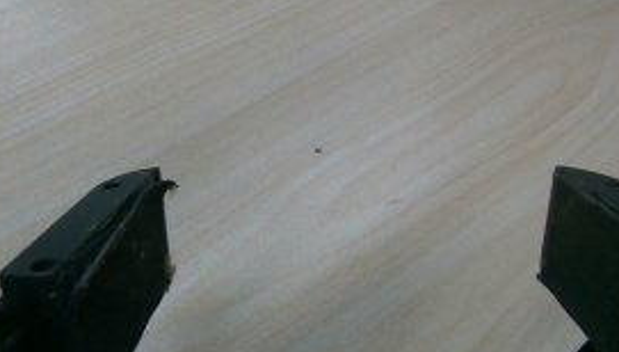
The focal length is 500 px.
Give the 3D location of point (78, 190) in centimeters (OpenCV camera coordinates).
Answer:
(-6.4, 0.4, 13.8)

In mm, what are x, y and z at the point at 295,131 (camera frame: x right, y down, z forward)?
(-4, -14, 153)

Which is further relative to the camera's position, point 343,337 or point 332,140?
point 332,140

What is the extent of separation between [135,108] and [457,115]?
0.102 m

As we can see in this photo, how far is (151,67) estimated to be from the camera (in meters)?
0.159

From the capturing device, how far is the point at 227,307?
12.7 centimetres

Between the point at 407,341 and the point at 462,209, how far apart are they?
0.140ft

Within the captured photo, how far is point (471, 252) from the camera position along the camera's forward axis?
14.0 centimetres

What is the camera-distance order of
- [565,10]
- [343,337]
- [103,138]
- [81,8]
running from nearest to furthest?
[343,337], [103,138], [81,8], [565,10]

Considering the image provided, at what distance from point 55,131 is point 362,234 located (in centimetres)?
9.4

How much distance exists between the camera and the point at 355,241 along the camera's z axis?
13.8 cm

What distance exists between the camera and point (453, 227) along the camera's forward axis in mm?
143

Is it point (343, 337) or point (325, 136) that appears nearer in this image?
point (343, 337)

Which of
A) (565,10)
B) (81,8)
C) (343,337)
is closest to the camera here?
(343,337)

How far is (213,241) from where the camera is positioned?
0.134 meters

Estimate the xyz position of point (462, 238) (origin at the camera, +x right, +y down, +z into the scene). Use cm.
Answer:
(4.4, 1.8, 14.1)

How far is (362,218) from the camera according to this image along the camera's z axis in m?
0.141

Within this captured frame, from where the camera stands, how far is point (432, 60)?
0.565ft

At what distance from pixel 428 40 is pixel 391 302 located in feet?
0.317

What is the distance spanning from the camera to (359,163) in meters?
0.150

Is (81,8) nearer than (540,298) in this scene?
No

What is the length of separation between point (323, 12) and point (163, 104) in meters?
0.067

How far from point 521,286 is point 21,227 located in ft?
0.443
